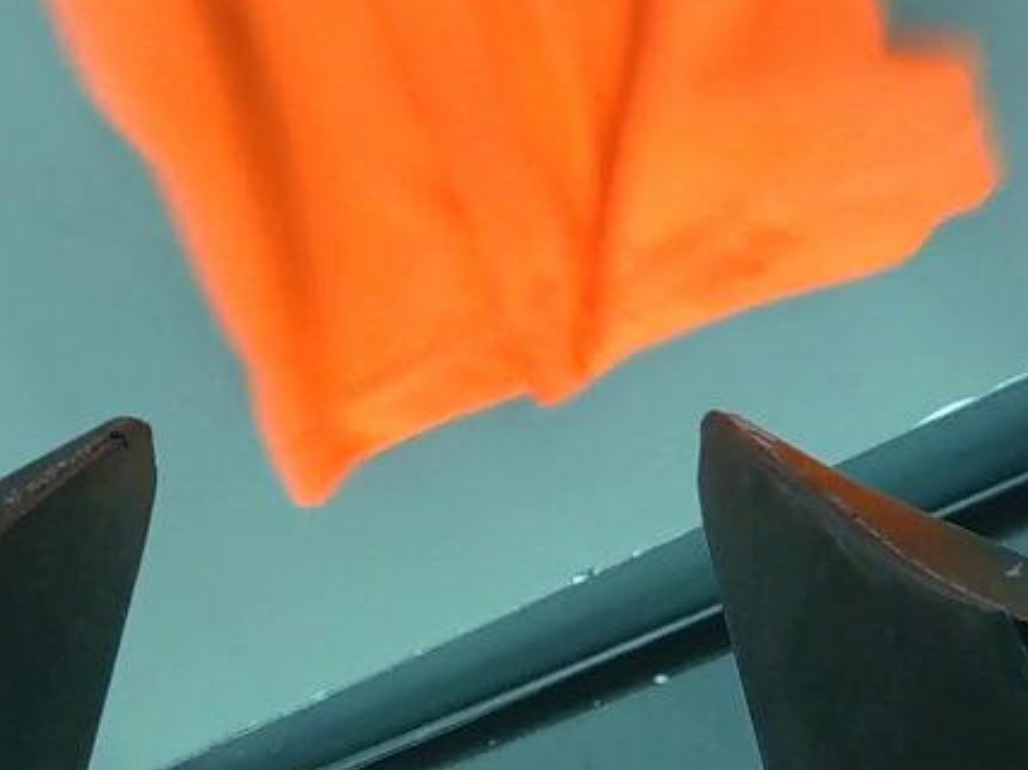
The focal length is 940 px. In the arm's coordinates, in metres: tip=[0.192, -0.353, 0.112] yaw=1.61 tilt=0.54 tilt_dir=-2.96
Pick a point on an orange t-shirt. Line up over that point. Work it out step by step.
Orange t-shirt: at (485, 39)
Going straight down, the gripper lands at: (454, 288)
Gap right in the image: about 0.007 m
Gap up in the image: about 0.058 m
Image right, in the arm's axes = (cos(yaw), sin(yaw)) = (cos(1.61), sin(1.61)) = (-0.039, 0.999)
Image up, in the arm's axes = (-sin(yaw), cos(yaw)) = (-0.999, -0.039)
Move = gap right * image right + gap up * image up = 0.007 * (-0.039, 0.999) + 0.058 * (-0.999, -0.039) = (-0.058, 0.005) m
Target = tip + move = (0.192, -0.353) + (-0.058, 0.005) = (0.134, -0.348) m
Distance to move = sqrt((-0.058)^2 + 0.005^2) = 0.058 m
Lined up already (within 0.02 m)? 0.058 >= 0.02, so no
